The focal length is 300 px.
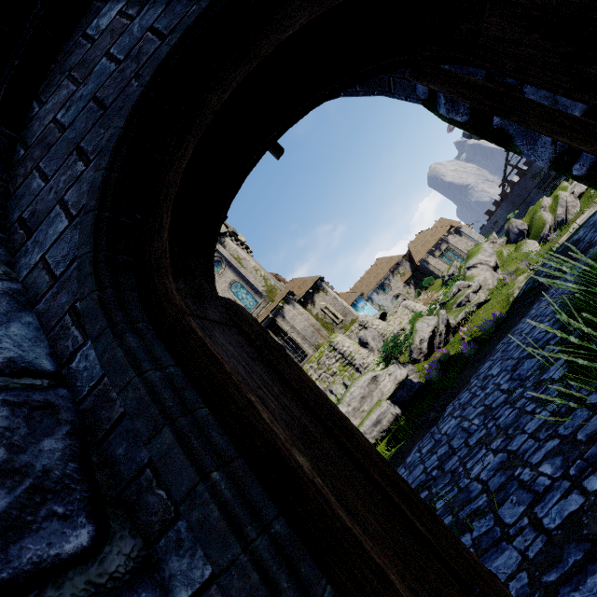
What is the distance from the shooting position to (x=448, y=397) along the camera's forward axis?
9.54m

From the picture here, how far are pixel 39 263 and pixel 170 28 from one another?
1.34m

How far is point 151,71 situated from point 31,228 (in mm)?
982

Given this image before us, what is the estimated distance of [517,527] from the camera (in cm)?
239

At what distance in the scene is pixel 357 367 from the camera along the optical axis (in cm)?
2280

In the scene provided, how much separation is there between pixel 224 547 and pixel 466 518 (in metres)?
3.48

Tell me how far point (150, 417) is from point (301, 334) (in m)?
25.5

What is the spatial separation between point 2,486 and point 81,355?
49 centimetres

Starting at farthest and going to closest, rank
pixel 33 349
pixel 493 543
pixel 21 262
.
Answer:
pixel 493 543, pixel 21 262, pixel 33 349

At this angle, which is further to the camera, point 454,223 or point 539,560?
point 454,223

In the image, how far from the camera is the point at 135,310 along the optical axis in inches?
43.1

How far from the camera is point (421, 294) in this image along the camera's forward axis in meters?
42.5

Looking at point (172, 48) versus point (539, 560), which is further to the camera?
point (539, 560)

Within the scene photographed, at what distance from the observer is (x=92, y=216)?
1151mm

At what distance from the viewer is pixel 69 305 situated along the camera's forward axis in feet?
4.18

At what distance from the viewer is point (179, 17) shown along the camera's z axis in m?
1.52

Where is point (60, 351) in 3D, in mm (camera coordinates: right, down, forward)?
(-979, 217, 1227)

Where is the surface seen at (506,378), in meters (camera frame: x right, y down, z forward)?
(3.92, 1.50, 5.62)

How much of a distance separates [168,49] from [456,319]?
17.3 meters

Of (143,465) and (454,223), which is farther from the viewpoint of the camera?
(454,223)

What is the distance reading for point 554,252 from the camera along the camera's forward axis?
13156 millimetres

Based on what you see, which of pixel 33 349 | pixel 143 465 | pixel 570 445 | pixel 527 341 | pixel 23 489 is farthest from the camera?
pixel 527 341

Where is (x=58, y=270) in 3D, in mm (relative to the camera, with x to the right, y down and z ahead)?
(-1092, -129, 1357)
